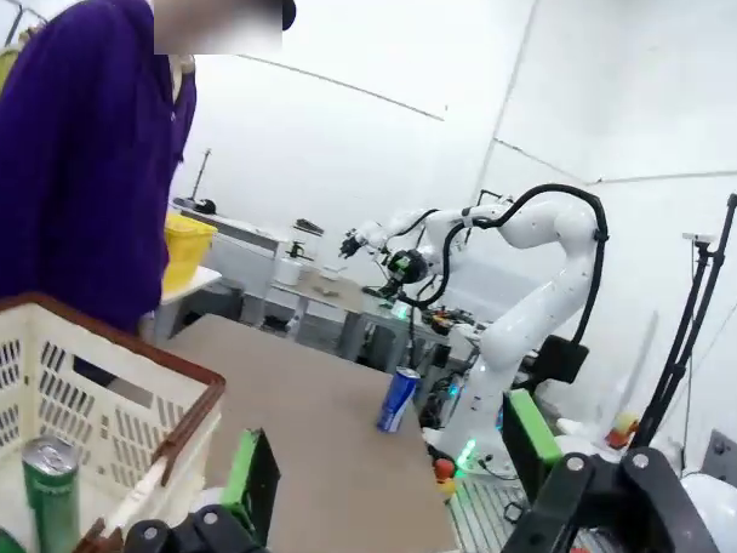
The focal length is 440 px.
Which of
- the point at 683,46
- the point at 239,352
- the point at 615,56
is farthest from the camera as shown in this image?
the point at 615,56

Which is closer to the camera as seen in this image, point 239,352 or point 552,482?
point 552,482

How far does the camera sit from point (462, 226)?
3.694 feet

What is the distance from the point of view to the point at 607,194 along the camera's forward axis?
4213mm

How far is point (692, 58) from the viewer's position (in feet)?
9.82

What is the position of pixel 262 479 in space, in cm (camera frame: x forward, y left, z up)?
(11.9, 3.2, -6.0)

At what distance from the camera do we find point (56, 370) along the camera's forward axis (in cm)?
39.3

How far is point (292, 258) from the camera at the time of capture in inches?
114.99

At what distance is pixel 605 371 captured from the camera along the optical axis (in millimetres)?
3470

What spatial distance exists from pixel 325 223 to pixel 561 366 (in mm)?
2776

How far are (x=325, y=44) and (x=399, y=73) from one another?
2.832 feet

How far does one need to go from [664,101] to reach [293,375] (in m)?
4.43

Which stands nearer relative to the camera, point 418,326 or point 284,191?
point 418,326

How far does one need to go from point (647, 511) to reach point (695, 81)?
4.53 m

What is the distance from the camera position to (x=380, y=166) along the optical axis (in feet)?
15.00

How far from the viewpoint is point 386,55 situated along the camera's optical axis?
4.34 meters

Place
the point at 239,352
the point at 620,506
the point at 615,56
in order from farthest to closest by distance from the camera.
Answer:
the point at 615,56
the point at 239,352
the point at 620,506

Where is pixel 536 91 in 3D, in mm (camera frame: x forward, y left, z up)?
(4497, -1915, 2149)

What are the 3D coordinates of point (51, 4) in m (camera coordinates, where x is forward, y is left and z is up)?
(2.951, 3.212, 2.818)

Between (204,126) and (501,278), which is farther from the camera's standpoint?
(204,126)

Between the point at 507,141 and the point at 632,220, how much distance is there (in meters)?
1.65

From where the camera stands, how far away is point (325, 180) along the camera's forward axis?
14.952ft

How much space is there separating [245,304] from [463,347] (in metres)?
2.36
